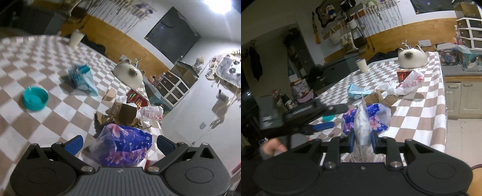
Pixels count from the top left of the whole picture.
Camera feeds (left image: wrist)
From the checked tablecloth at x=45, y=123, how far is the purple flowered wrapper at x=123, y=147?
About 13.0 centimeters.

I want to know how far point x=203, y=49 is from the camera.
Roughly 110.4 centimeters.

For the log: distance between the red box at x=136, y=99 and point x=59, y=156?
Just about 35.7 centimeters.

